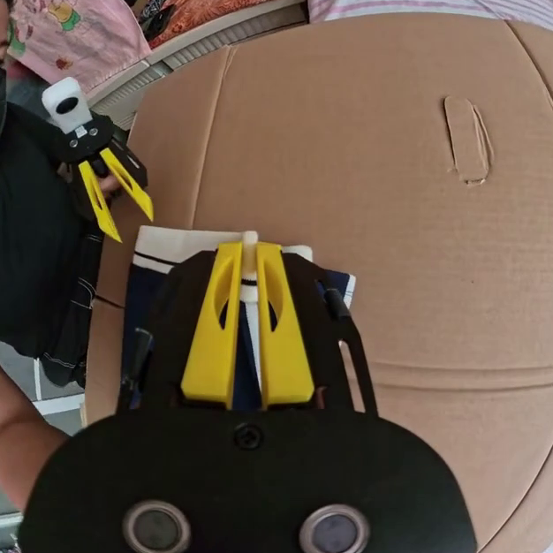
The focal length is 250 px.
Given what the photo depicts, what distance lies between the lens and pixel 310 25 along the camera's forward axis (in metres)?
0.31

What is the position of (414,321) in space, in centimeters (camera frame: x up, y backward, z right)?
(-4.9, -23.8, 14.4)

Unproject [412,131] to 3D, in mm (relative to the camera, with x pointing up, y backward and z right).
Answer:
(171, -249, 175)

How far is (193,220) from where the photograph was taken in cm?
35.7

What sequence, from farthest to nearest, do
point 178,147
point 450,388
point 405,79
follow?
point 178,147
point 405,79
point 450,388

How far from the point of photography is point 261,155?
323 millimetres

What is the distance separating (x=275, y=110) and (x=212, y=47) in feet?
2.20

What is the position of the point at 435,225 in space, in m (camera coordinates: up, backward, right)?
(0.050, -0.237, 0.174)

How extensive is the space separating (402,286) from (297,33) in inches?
18.54

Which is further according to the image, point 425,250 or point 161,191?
point 161,191

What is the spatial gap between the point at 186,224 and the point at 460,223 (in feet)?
1.20

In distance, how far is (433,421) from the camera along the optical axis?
0.22 m

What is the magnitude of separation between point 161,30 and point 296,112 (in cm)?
87.5

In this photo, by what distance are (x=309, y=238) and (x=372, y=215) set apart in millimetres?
77

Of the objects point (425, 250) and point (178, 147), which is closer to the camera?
point (425, 250)

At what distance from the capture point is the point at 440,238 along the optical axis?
235mm

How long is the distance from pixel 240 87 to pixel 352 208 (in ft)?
1.00

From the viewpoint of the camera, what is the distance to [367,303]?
25.9 cm

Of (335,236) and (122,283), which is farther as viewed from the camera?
(122,283)

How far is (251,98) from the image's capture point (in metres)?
0.34

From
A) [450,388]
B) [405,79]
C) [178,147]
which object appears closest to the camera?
[450,388]

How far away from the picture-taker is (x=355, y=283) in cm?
26.5

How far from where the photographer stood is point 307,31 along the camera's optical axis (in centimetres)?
31.3
